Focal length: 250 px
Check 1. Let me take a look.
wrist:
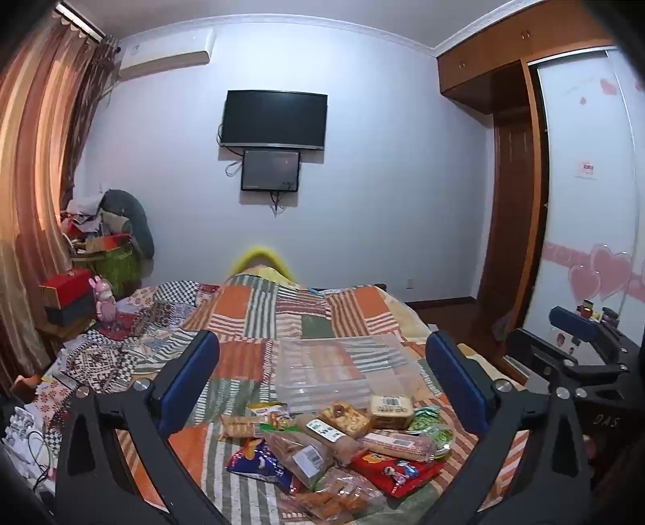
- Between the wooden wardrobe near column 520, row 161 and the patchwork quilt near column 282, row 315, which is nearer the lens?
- The patchwork quilt, it seems.
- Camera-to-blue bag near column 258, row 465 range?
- Approximately 0.23m.
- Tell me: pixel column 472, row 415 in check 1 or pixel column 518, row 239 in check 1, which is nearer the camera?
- Pixel column 472, row 415 in check 1, I think.
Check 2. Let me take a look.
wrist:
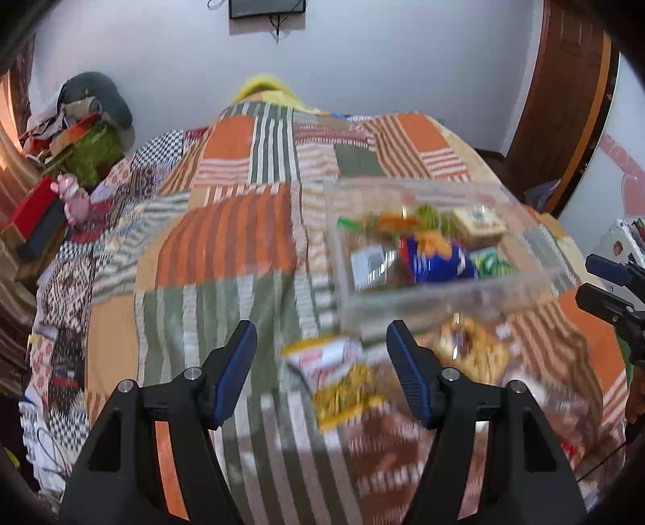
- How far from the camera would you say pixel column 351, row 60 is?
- The depth is 1.11m.
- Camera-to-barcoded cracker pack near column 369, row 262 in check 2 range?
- Around 0.22m.
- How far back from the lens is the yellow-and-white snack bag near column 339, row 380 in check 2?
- It's roughly 0.18m from the lens.
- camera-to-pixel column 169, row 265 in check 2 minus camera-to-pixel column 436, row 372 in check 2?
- 0.17m behind.
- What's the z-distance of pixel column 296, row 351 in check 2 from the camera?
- Pixel column 296, row 351 in check 2 sits about 0.19m away.
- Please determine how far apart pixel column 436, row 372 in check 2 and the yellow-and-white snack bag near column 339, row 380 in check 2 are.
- Just about 0.12m.
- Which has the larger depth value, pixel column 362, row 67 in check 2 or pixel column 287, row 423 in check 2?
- It would be pixel column 362, row 67 in check 2.
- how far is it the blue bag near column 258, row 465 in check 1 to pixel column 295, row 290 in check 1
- Estimated: 0.85m.
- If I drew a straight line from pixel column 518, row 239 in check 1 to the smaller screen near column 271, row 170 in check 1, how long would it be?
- Looks like 2.14m.
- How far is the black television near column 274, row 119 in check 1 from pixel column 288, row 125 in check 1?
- I get 0.11m.
